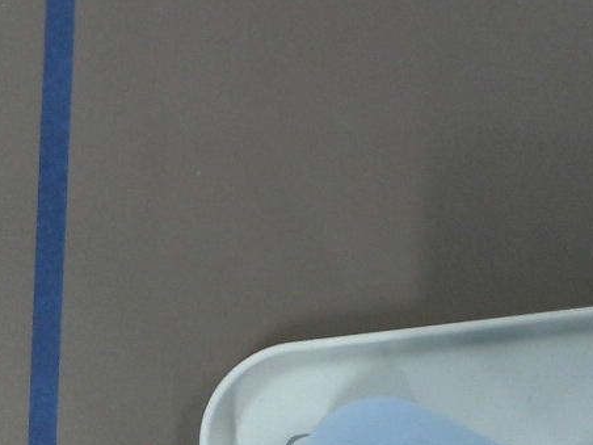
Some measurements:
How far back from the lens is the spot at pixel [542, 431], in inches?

Approximately 8.7 in.

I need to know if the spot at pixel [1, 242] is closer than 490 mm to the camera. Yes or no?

Yes

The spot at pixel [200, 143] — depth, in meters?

0.213 m, roughly.

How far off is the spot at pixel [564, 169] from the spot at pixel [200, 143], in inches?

The distance is about 5.1 in.

